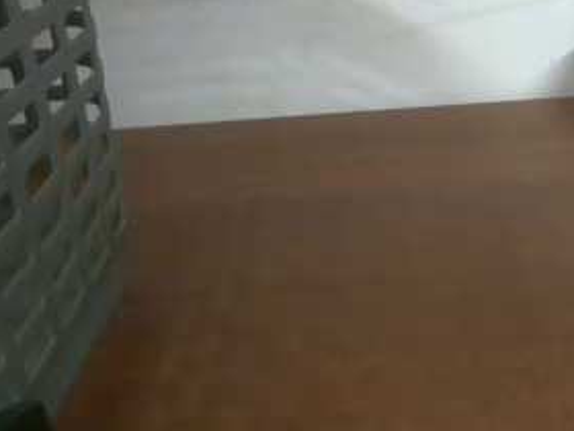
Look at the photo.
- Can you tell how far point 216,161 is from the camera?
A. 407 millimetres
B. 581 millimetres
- B. 581 millimetres
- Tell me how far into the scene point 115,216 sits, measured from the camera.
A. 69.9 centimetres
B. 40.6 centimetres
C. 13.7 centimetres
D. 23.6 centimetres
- B. 40.6 centimetres
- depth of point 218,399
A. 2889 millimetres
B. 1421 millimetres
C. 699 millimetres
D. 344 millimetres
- D. 344 millimetres
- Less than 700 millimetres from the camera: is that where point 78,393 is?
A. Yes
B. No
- A. Yes
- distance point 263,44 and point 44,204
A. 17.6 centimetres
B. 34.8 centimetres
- B. 34.8 centimetres
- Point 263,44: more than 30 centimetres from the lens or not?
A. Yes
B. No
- A. Yes
